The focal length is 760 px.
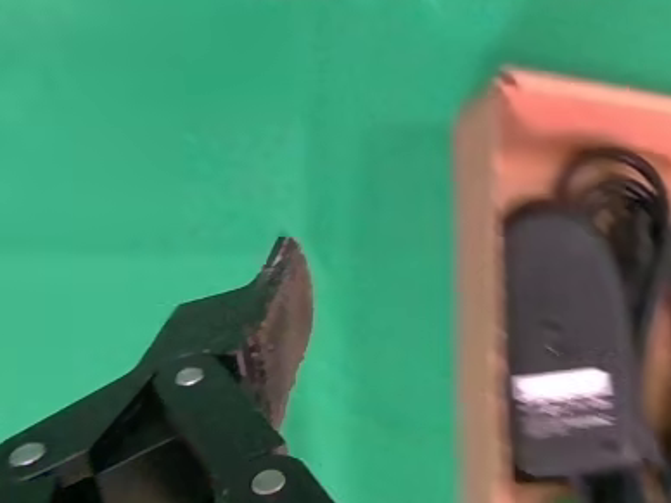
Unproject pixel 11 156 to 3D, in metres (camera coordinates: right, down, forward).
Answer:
(-0.104, -0.032, 0.270)

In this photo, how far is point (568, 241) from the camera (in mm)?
292

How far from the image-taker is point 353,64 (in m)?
0.309

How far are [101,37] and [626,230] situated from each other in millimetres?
226

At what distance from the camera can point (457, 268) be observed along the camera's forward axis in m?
0.302

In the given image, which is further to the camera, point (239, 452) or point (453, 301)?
point (453, 301)

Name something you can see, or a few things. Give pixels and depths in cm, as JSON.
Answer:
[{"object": "black oblong mouse", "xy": [569, 355], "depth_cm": 28.4}]

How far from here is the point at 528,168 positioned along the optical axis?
318 millimetres

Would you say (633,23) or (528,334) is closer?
(528,334)

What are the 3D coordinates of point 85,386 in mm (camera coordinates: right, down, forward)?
(-77, 43, 261)

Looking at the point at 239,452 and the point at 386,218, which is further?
the point at 386,218

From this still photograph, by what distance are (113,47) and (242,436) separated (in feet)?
0.734

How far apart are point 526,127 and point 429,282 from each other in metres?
0.074

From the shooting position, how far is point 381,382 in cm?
28.5

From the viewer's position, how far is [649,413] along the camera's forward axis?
30.7cm

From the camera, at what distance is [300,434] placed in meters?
0.274

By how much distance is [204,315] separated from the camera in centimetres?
12.5

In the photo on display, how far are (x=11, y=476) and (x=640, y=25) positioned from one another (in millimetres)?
351
